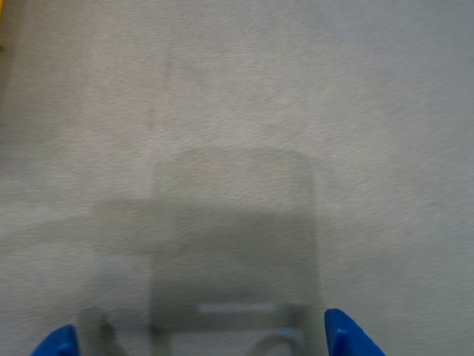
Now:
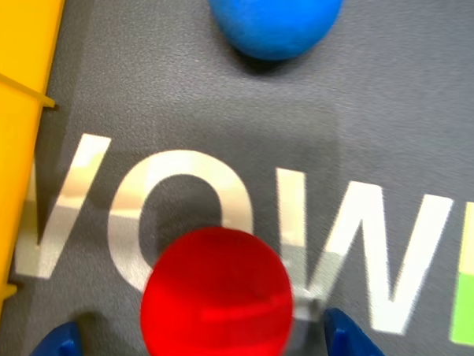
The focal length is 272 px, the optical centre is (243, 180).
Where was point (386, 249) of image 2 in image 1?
out of view
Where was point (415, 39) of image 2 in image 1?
out of view
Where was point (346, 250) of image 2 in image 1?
out of view
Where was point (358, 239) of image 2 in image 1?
out of view
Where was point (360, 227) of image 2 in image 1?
out of view
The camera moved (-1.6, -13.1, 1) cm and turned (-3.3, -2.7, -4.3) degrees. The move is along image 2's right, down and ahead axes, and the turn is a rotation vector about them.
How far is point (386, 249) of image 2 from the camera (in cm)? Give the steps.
In image 1: out of view, so can't triangulate
Depth by eye: about 9.5 cm
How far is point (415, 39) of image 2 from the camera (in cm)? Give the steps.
In image 1: out of view, so can't triangulate
Depth by eye: about 10.1 cm
